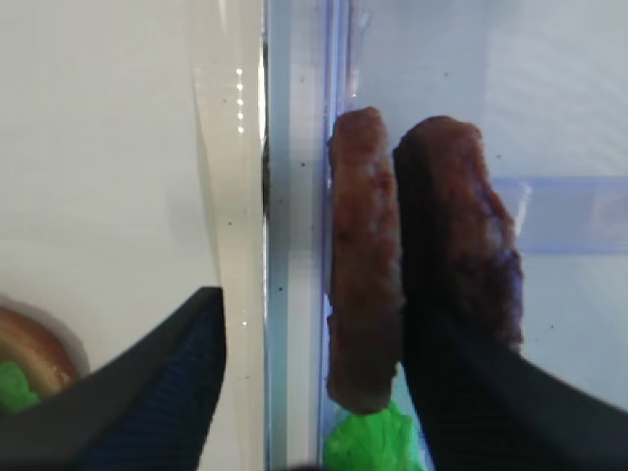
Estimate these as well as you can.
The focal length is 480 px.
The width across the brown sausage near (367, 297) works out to 0.6 inches.
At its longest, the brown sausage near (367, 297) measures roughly 3.2 inches.
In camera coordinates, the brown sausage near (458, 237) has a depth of 4.2 inches.
